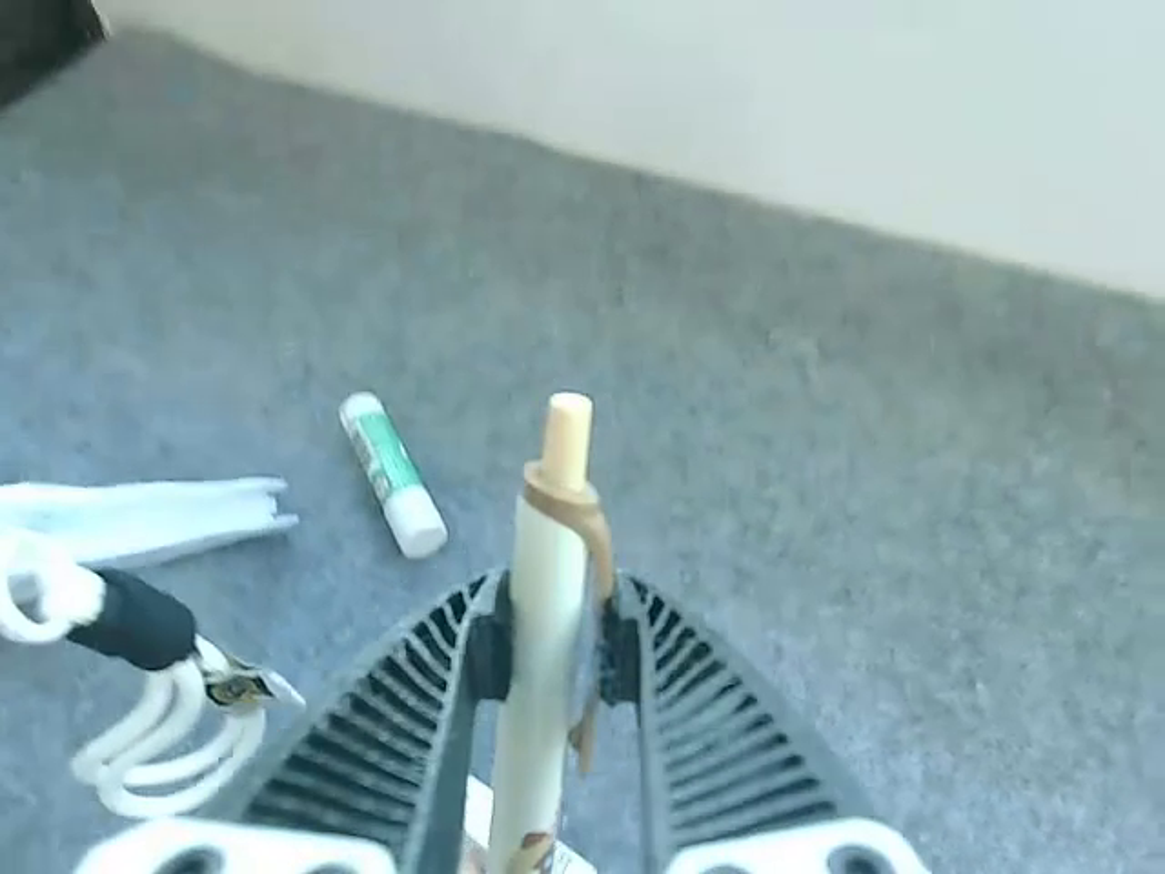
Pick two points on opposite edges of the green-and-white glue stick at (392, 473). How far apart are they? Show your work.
Actual size ≈ 1.9 cm
Endpoints: (372, 484), (412, 463)
Apparent size = sqrt((412 - 372)^2 + (484 - 463)^2) = 45 px
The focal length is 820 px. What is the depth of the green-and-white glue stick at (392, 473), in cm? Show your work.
Distance = focal length * actual size / apparent size = 820 * 1.9 / 45 = 34.6 cm
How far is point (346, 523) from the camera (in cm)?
35.7
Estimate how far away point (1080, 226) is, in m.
0.421
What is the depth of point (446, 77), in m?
0.520
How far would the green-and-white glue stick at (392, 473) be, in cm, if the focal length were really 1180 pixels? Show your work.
Distance = focal length * actual size / apparent size = 1180 * 1.9 / 45 = 49.8 cm
